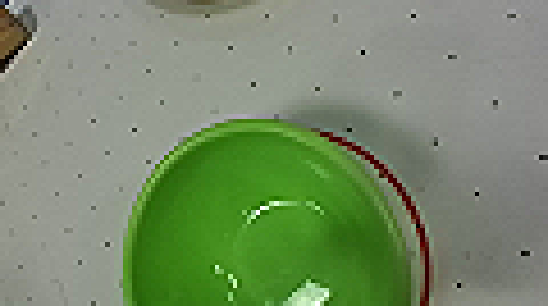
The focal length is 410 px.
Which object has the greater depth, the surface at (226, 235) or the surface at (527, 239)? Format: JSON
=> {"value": "surface at (226, 235)"}
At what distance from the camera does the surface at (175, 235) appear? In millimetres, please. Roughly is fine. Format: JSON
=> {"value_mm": 187}
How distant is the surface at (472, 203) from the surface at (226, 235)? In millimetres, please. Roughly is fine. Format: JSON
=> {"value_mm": 107}
